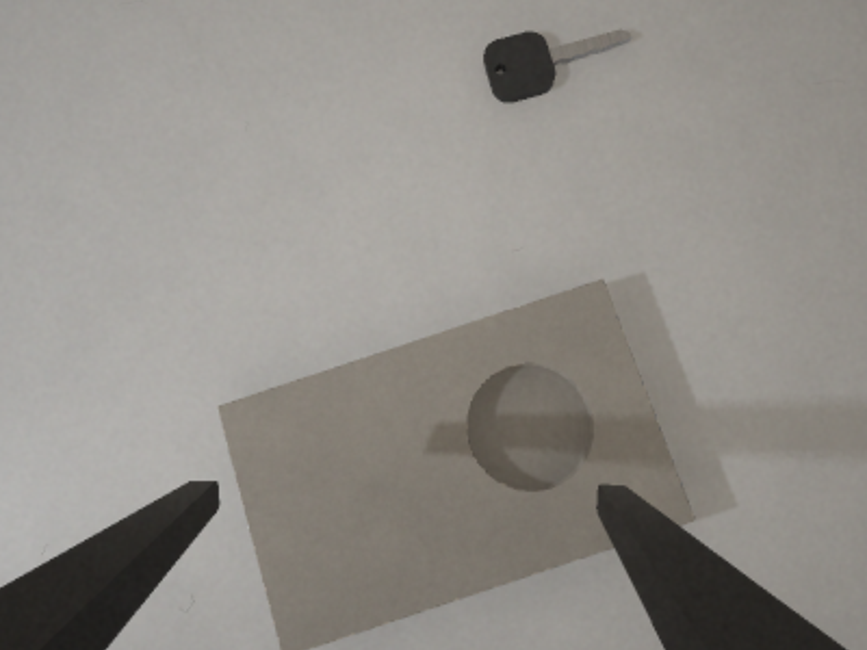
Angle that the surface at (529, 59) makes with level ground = 0°
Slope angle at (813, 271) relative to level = 0°
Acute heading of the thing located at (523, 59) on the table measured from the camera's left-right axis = 14°
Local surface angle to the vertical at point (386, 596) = 90°
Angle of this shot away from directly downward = 11°
